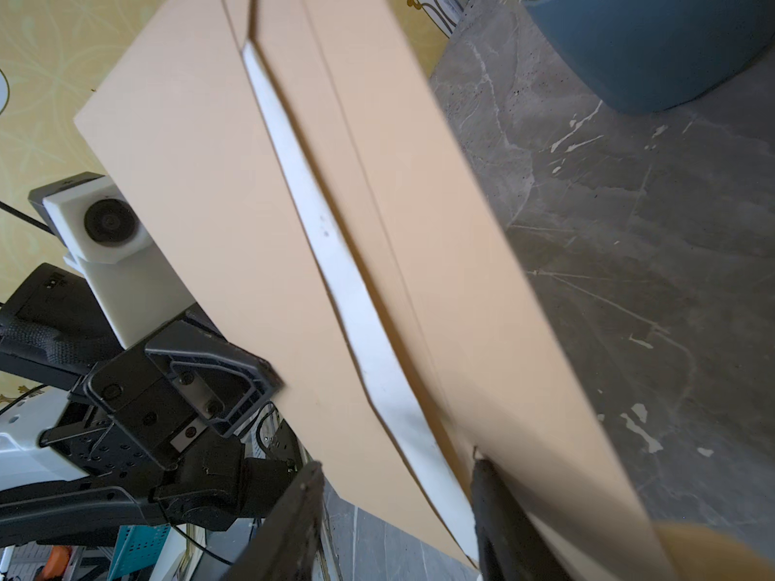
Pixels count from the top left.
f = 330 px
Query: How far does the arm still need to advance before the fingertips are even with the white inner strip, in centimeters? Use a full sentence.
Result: In the gripper's forward direction, the gap from the tips to the white inner strip measures 2.0 centimetres.
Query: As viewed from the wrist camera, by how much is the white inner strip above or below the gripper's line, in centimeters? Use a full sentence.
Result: In the tool frame, the up-or-down offset from the tool line to the white inner strip is 1.4 centimetres up.
